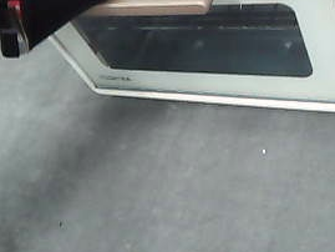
Q: what is distance of pixel 247,110 to the camera
A: Pixel 247,110 sits about 57.8 centimetres away.
Q: depth of pixel 259,135
A: Roughly 55.4 centimetres.
Q: Can you tell if pixel 112,42 is more than 98 centimetres away from the camera?
A: No.
